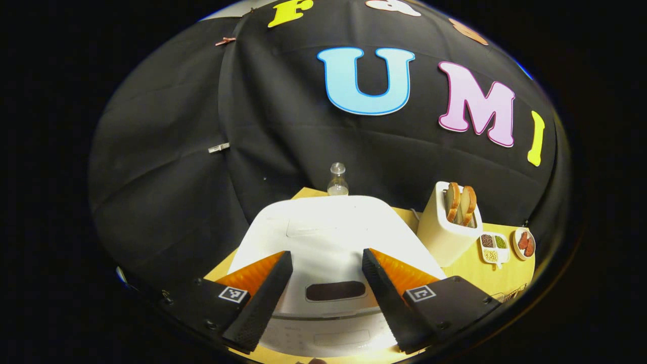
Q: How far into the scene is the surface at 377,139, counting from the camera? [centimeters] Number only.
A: 49.5
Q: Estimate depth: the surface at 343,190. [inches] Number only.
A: 18.4
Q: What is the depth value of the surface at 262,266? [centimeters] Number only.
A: 11.6
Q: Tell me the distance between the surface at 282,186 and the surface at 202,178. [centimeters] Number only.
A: 39.9
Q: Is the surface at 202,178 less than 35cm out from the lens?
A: no
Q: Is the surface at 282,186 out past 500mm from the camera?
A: yes
